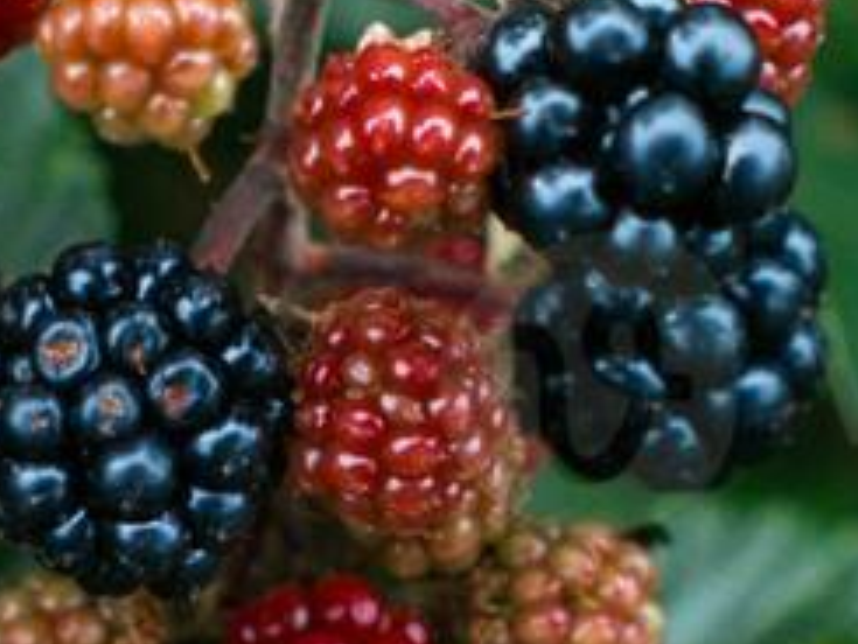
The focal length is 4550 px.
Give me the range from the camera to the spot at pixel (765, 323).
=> around 249 mm
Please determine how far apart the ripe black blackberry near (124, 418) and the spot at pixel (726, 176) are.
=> around 33 mm
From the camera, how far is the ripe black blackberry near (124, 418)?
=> around 237 mm
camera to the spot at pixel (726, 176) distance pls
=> around 234 mm
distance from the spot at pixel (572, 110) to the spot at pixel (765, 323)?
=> around 23 mm
